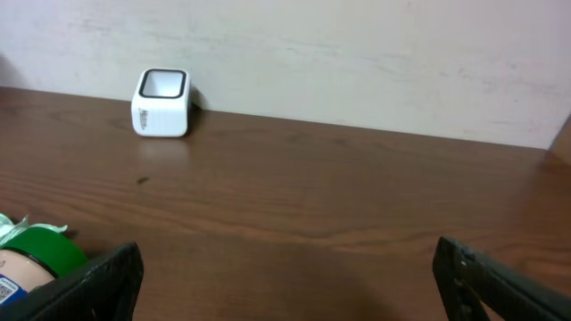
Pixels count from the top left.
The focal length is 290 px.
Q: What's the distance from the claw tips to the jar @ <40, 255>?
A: My estimate: 210 mm.
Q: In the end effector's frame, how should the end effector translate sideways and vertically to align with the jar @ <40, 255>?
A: It's 175 mm to the left and 77 mm down.
